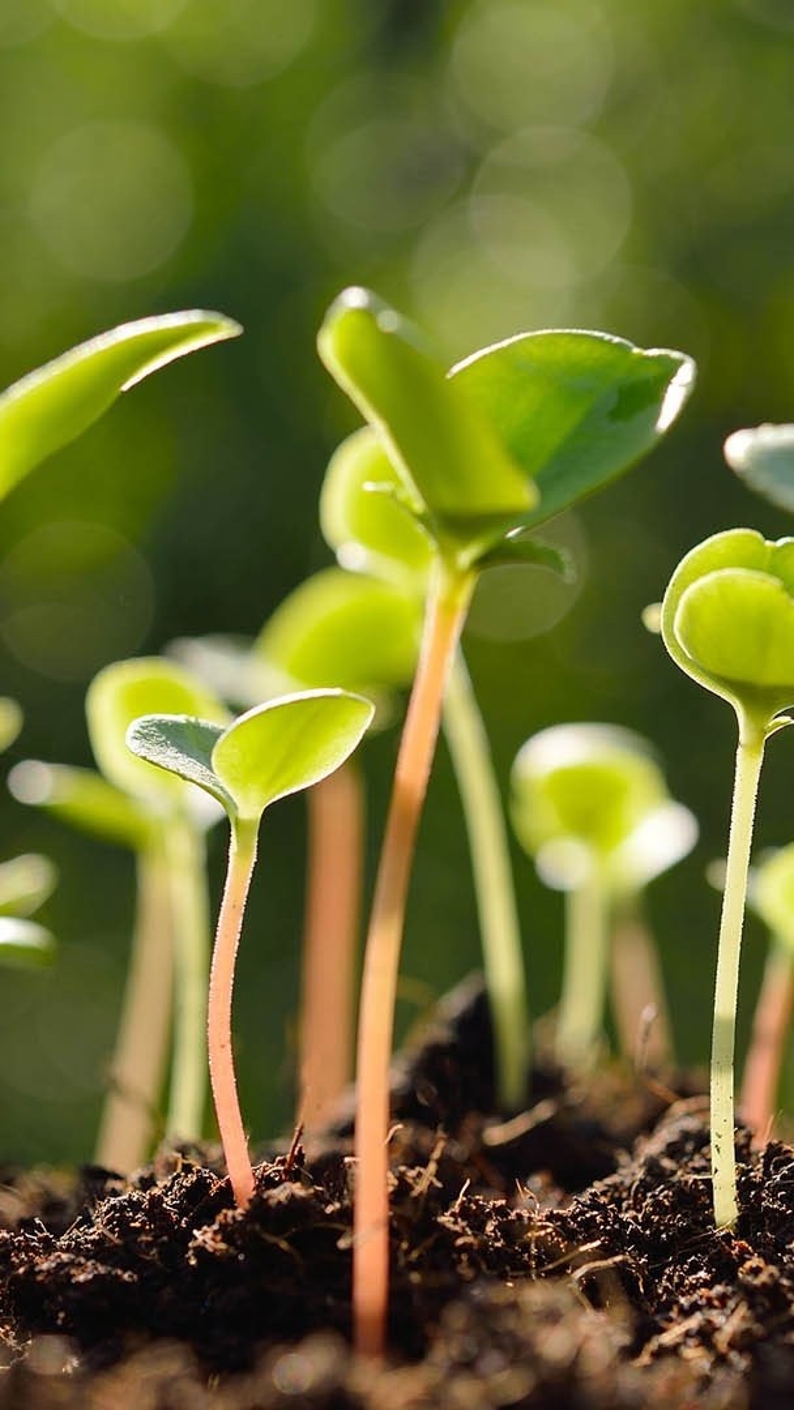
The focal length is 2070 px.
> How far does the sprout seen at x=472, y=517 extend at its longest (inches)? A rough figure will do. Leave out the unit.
2
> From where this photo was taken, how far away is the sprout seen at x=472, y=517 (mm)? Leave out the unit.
117
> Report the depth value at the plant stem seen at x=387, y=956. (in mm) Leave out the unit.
119
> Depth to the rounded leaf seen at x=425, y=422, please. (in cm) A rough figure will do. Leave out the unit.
11
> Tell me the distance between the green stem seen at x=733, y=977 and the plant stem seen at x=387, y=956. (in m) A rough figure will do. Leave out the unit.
0.02
